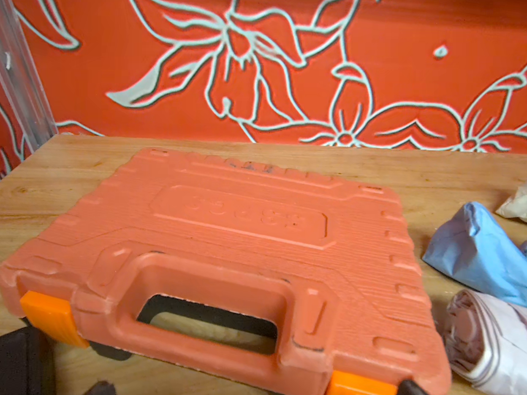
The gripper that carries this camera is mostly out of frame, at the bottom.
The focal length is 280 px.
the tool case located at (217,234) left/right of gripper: left
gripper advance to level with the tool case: 121 millimetres
